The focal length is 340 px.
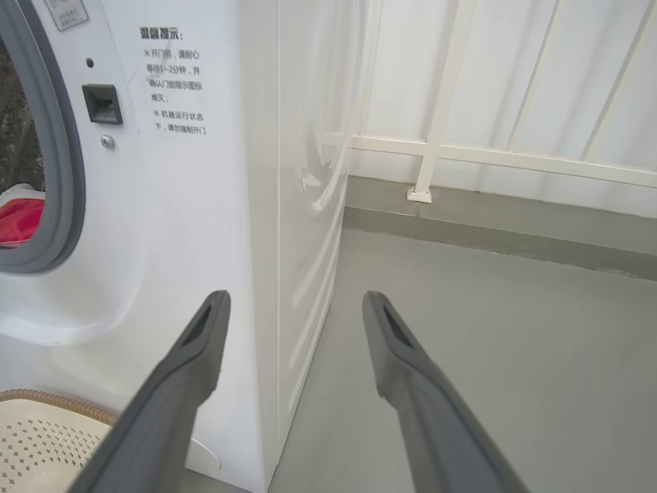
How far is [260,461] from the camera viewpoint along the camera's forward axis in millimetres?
347

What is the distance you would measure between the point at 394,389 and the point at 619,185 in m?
1.41

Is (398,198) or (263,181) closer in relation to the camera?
(263,181)

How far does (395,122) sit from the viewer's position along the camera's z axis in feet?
3.76

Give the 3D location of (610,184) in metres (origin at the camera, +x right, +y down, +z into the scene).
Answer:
(0.883, -0.192, 1.155)

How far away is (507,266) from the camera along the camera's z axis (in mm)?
989

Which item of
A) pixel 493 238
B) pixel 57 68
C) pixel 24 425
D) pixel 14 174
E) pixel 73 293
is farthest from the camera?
pixel 493 238

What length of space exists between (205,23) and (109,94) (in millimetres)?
87

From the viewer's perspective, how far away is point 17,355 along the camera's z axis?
1.146 feet

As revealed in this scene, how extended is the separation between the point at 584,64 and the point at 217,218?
3.899 feet

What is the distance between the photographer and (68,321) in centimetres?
31.3

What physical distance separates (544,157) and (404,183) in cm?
40.2

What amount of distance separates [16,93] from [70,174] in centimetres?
51.3

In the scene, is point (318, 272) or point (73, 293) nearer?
point (73, 293)

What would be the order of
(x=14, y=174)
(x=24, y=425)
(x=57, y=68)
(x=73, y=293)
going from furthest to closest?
(x=14, y=174)
(x=24, y=425)
(x=73, y=293)
(x=57, y=68)

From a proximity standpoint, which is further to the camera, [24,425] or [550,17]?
[550,17]

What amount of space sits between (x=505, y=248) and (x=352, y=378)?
671 mm

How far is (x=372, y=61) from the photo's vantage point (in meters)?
1.06

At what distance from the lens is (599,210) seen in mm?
1186

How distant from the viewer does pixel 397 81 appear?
3.587 ft

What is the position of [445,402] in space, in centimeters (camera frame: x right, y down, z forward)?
(2.4, 3.2, 7.0)

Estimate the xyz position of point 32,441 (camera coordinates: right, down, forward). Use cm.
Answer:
(-40.0, 26.4, 37.7)

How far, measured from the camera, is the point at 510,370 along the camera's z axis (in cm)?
66.6
